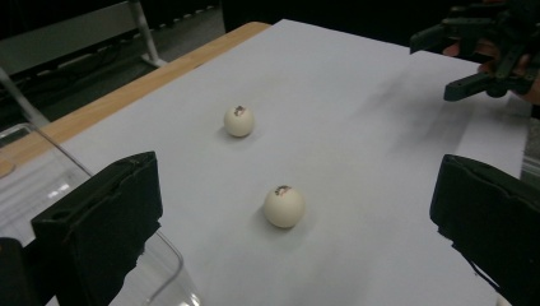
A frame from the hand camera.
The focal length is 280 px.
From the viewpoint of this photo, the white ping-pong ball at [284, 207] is 25.4 centimetres away.
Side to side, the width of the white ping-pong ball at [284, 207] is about 3.9 centimetres.
